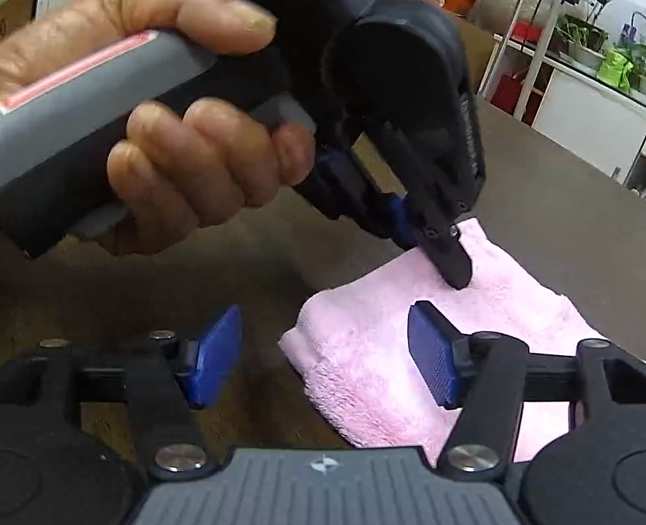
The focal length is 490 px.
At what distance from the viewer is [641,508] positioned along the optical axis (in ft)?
0.151

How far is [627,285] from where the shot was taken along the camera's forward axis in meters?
0.370

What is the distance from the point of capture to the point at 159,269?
0.245 metres

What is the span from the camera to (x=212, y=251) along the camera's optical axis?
0.884 ft

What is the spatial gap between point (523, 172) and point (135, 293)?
45.3cm

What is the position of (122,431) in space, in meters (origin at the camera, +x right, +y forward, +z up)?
(-0.074, 0.167, -0.065)

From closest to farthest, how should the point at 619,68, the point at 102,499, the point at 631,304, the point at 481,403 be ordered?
the point at 102,499, the point at 481,403, the point at 631,304, the point at 619,68

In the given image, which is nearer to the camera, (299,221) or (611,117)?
(299,221)

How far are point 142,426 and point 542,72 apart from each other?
1.887m

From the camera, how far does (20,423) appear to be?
0.060 meters

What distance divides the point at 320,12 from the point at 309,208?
0.651 feet

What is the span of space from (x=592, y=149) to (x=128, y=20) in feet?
5.533

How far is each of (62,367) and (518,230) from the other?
387mm

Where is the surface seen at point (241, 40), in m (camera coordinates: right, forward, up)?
(-0.025, 0.135, 0.065)

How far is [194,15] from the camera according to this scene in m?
0.133

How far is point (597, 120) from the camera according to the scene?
144.1 centimetres

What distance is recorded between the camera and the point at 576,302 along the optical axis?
1.075 feet

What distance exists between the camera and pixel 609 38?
5.534 feet

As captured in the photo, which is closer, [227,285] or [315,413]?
[315,413]

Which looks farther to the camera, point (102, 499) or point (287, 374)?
point (287, 374)

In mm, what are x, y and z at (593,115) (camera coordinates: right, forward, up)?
(923, 1452, 475)

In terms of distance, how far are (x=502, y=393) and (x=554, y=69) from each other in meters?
1.800

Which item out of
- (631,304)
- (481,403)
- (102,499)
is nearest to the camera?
(102,499)
